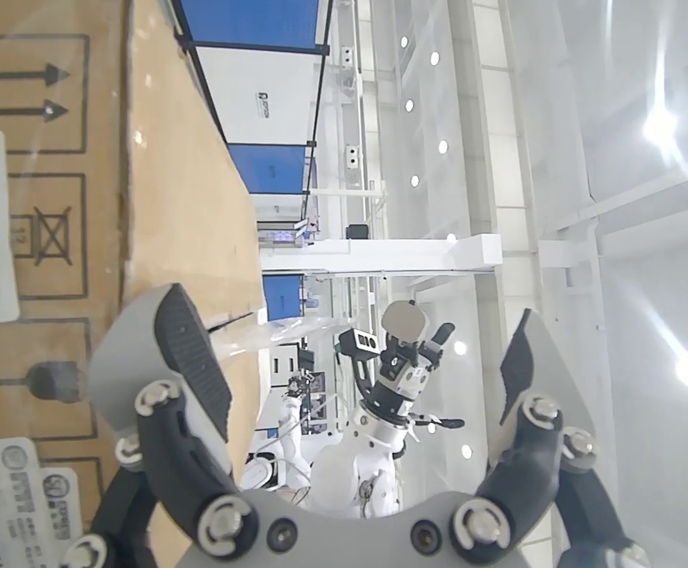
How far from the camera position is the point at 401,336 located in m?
0.425

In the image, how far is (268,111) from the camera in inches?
134.27

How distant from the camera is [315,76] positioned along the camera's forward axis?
9.802 ft

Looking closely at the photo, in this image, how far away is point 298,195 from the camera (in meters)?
5.552

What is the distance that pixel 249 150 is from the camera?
411.2 centimetres

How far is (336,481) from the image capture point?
41.3 centimetres

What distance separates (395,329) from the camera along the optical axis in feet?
1.406

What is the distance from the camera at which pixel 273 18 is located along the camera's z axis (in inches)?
94.42

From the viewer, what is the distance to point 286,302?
26.138 ft
